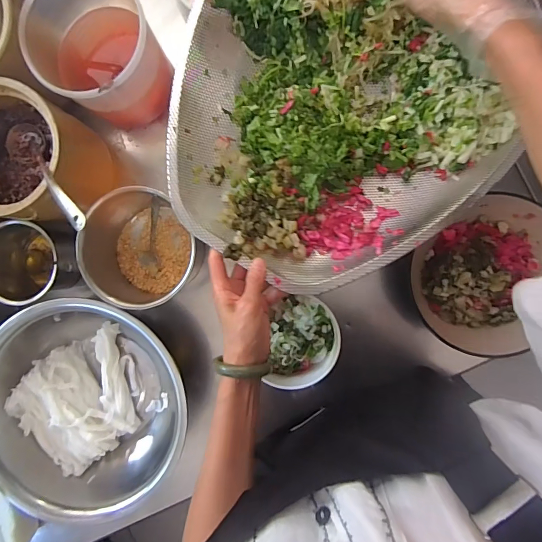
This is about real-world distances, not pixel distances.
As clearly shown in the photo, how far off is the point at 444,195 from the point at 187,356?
474mm

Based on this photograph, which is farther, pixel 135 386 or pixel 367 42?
pixel 135 386

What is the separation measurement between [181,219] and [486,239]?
40.9 centimetres

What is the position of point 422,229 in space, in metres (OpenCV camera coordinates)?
(0.169, -0.046, 0.438)

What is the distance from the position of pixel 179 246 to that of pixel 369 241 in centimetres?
30.1

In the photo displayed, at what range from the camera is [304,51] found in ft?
1.557

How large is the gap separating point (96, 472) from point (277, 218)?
0.503 m

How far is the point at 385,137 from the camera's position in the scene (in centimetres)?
47.2

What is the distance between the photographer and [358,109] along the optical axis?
49.6 cm

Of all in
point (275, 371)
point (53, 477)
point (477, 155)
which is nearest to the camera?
point (477, 155)

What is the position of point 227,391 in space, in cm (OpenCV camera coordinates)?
(-4.6, 12.7, 40.8)

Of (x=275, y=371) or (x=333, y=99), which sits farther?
(x=275, y=371)

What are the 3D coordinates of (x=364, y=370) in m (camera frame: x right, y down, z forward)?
(0.152, 0.163, 0.639)

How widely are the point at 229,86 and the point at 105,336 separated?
412mm

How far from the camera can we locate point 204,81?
461 millimetres

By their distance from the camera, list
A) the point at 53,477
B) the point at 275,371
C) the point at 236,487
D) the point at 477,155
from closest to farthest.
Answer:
the point at 236,487 < the point at 477,155 < the point at 275,371 < the point at 53,477

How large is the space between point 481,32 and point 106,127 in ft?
1.799

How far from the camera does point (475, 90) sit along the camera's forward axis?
43.3 cm

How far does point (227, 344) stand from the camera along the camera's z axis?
1.355ft

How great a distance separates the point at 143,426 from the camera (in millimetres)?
620

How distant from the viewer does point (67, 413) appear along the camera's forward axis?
0.577 metres

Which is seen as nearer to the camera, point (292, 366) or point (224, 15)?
point (224, 15)

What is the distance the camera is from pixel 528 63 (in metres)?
0.323
